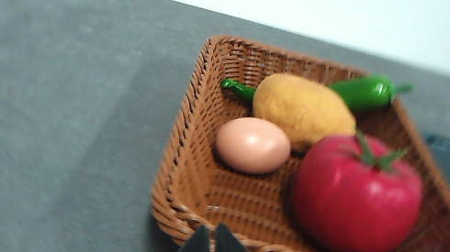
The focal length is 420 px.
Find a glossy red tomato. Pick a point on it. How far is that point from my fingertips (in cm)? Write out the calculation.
Where the fingertips would meet: pixel (215, 237), depth ≈ 12.3 cm
Glossy red tomato: pixel (357, 205), depth ≈ 24.4 cm
Ahead = object depth − fingertip depth = 24.4 − 12.3 = 12.1 cm
Right of the fingertips ≈ 8.4 cm
Down from the fingertips ≈ 1.1 cm
Total distance = √(ahead² + right² + down²) = √(12.1² + 8.4² + 1.1²) = 14.8 cm
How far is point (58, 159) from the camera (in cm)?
30.5
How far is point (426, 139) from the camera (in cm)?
49.1
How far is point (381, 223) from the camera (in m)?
0.244
